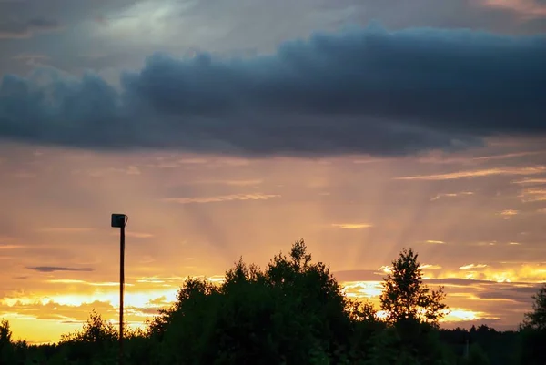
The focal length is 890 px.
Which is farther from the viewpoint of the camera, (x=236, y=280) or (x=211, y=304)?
(x=236, y=280)

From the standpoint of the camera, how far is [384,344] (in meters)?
76.1

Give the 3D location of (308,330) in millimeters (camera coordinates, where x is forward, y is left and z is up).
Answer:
(50625, -1993, -8436)

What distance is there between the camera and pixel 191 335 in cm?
5391

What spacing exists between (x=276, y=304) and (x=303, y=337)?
2403 millimetres

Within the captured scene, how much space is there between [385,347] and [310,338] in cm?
2871

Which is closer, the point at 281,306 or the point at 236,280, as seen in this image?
the point at 281,306

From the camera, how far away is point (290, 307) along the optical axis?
52.8 meters

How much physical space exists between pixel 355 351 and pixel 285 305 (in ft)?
93.9

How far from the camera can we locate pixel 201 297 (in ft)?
204

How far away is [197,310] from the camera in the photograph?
55.9 m

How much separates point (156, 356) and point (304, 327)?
31.2 m

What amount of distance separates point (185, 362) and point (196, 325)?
2450mm

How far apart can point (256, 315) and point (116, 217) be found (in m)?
9.55

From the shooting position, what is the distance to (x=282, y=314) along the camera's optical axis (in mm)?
49688

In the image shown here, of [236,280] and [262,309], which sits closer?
[262,309]

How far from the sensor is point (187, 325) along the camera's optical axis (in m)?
54.6

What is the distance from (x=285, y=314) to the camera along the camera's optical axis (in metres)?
50.2

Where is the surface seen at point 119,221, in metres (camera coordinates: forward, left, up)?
(47.09, 8.11, -2.07)

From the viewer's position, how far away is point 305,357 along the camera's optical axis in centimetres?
4909

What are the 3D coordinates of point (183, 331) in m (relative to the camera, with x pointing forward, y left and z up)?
(54.44, 5.48, -9.13)
